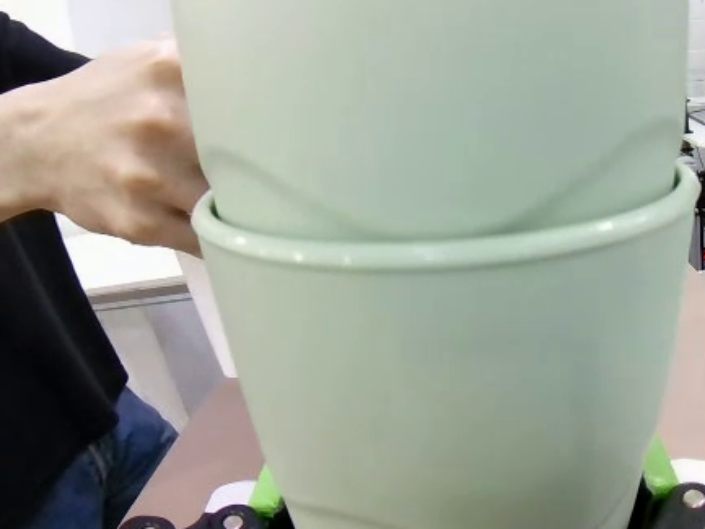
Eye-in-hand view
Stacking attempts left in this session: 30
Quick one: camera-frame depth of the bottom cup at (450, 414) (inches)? Along the camera's viewing axis, the bottom cup at (450, 414) is 2.8 inches out.
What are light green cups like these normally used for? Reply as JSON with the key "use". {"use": "holding drinks"}
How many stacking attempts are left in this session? 30 attempts
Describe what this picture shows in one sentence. Two pale green cups, one nested inside the other, fill the view above a brownish table, while a person in a black top and blue jeans reaches in from the left.
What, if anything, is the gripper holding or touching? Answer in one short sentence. It appears to be holding the lower pale green cup.
